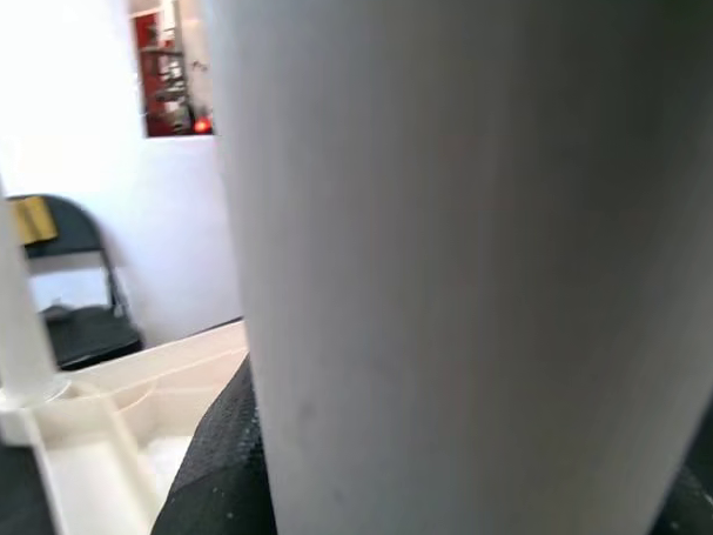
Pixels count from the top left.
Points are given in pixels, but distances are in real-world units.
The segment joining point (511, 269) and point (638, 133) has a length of 1.7 cm.
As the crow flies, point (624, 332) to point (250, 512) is 5.2 cm.
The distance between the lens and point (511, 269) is 4.9 cm.
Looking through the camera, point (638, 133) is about 4.4 cm away.
